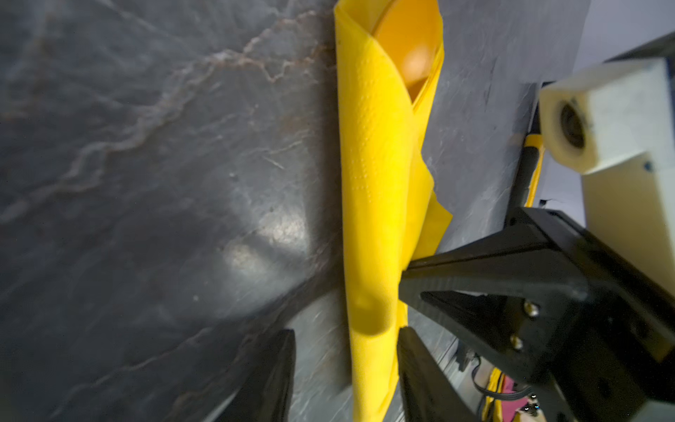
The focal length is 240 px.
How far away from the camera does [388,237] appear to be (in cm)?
9.0

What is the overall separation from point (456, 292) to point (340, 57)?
134 mm

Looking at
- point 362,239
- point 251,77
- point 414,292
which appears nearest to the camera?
point 251,77

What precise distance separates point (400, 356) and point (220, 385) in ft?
0.216

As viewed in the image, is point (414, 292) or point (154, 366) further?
point (414, 292)

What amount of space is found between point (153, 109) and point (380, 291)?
0.298 feet

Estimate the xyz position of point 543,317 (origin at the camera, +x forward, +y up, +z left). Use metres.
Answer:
(0.104, -0.045, -0.088)

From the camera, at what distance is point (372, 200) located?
0.084m

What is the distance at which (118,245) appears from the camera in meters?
0.056

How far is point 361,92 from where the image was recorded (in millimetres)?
72

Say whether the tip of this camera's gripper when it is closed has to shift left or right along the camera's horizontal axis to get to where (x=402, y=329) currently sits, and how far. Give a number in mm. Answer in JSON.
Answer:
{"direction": "right", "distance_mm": 24}

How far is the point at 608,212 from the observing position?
0.348 ft

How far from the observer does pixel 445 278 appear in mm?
119

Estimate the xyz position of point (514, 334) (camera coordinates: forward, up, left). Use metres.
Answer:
(0.116, -0.058, -0.084)

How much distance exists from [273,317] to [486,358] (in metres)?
0.113

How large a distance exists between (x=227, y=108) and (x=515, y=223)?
16.8cm

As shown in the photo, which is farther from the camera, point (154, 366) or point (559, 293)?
point (559, 293)

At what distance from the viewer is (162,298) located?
0.065m

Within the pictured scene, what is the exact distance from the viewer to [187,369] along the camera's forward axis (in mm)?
75

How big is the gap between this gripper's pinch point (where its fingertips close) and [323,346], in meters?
0.028

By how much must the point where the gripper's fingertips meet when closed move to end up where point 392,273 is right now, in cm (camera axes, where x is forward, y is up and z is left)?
(0.5, 2.5, -2.2)

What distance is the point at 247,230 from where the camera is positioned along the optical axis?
0.252 ft

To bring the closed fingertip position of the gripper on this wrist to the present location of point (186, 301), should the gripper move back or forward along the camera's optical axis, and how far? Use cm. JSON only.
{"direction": "back", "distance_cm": 2.4}

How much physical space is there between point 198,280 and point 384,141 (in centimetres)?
7.0

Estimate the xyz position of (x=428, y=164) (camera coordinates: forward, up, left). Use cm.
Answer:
(14.3, 2.4, -5.2)

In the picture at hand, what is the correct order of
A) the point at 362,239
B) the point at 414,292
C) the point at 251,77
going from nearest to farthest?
the point at 251,77, the point at 362,239, the point at 414,292

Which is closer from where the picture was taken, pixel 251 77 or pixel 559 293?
pixel 251 77
